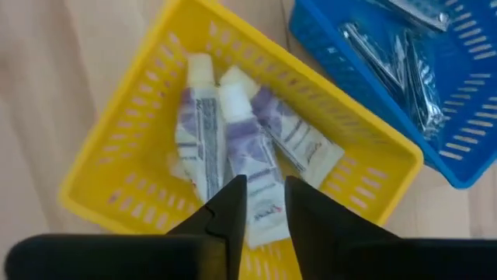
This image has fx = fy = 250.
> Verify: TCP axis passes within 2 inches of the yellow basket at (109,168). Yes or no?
No
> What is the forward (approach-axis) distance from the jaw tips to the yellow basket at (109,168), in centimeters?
2 centimeters from the fingertips.
